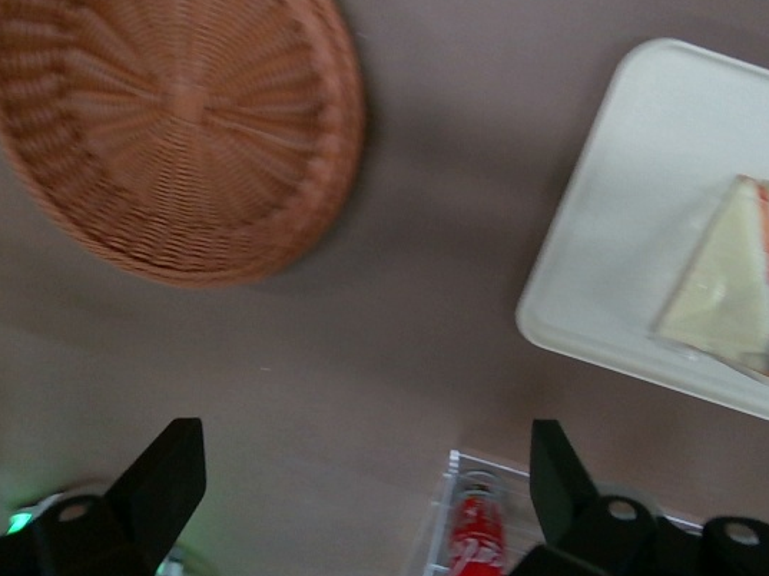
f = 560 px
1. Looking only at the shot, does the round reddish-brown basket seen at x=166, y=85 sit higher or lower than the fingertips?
higher
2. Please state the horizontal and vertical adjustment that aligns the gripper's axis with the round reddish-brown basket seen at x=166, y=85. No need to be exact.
left: 0.18 m, up: 0.14 m
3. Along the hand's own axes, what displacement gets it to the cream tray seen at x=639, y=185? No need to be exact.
right: 0.19 m, up: 0.06 m, forward: 0.29 m
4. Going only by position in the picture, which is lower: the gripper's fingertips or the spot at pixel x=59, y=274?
the gripper's fingertips
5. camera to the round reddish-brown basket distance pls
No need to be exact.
approx. 0.44 m
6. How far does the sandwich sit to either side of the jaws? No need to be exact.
right: 0.28 m
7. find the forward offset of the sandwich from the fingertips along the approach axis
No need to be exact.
approx. 0.28 m
